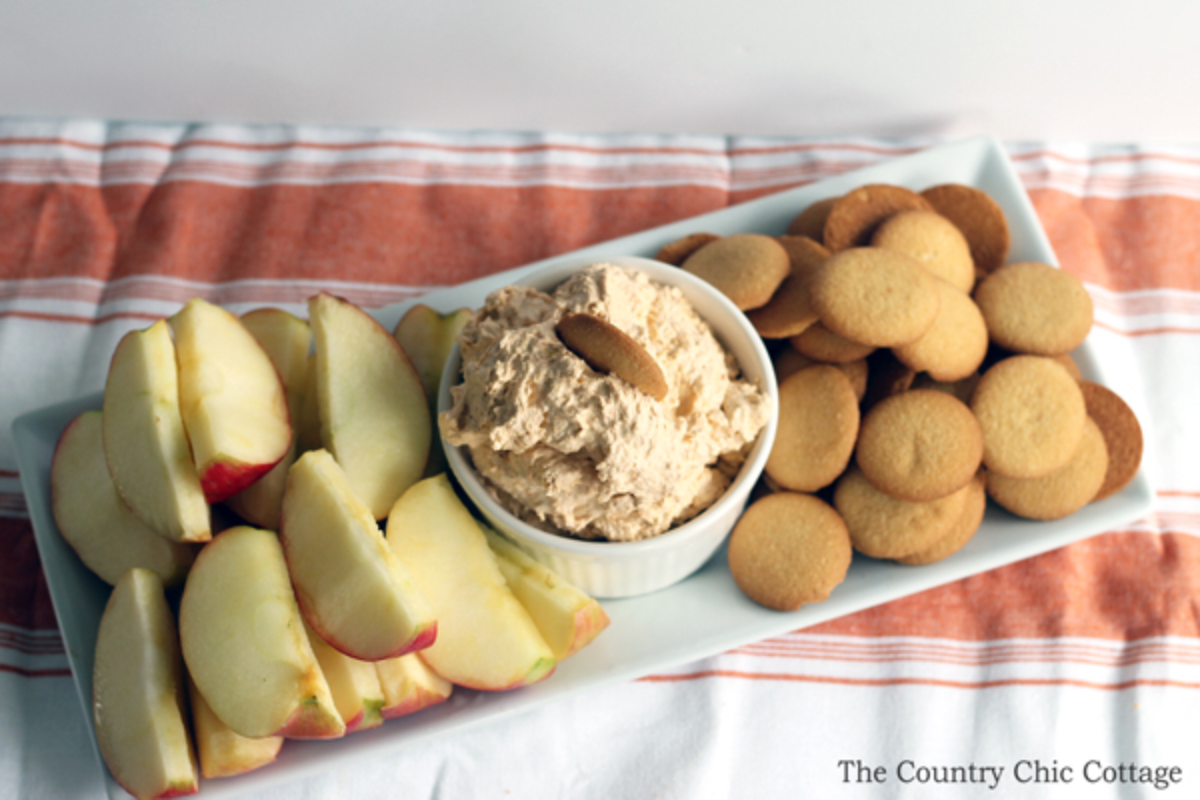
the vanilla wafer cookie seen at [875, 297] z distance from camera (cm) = 37.2
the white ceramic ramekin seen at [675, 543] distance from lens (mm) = 342
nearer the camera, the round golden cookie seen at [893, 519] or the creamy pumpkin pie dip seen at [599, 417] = creamy pumpkin pie dip
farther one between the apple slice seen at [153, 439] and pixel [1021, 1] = pixel [1021, 1]
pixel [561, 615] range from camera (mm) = 350
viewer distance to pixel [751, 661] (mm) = 420
